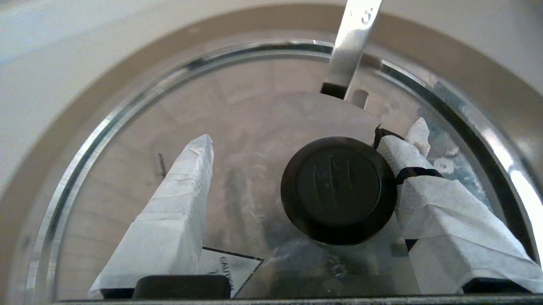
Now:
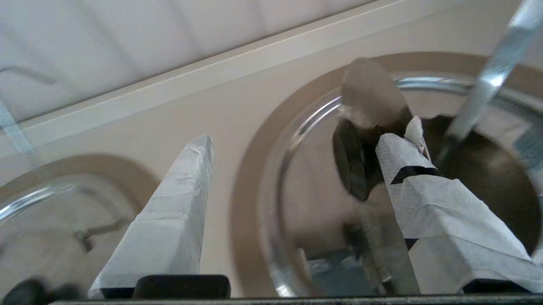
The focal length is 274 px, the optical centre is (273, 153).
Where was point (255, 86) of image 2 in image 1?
[57, 75]
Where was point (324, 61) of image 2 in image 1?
[157, 33]
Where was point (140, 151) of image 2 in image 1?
out of view
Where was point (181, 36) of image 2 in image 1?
out of view
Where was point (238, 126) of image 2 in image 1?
[20, 141]
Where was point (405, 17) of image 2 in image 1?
out of view
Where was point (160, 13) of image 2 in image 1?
out of view
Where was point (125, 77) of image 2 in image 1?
out of view
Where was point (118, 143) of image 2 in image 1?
out of view
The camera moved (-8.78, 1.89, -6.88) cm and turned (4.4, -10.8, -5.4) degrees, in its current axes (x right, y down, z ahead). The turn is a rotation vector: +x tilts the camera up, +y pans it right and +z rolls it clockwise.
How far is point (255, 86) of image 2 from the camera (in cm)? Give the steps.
Match in image 1: (57, 75)
Lens distortion: small
With the camera's turn undone = (57, 75) rotated by (-4.4, 10.8, 5.4) degrees = (140, 90)
Shift in x = 140 − 255 = -115 px
Pixels from centre = 140 − 273 = -133 px
Depth = (focal length × move right − pixels from centre × move ahead) / shift = (274 × (-8.78) − (-133) × (-6.88)) / (-115) = (-2405.72 − 915.04) / (-115) = -3320.76 / (-115) = 28.9 cm
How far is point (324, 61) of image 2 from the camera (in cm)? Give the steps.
Match in image 1: (157, 33)
Lens distortion: small
With the camera's turn undone = (157, 33) rotated by (-4.4, 10.8, 5.4) degrees = (226, 56)
Shift in x = 226 − 324 = -98 px
Pixels from centre = 226 − 273 = -47 px
Depth = (focal length × move right − pixels from centre × move ahead) / shift = (274 × (-8.78) − (-47) × (-6.88)) / (-98) = (-2405.72 − 323.36) / (-98) = -2729.08 / (-98) = 27.8 cm
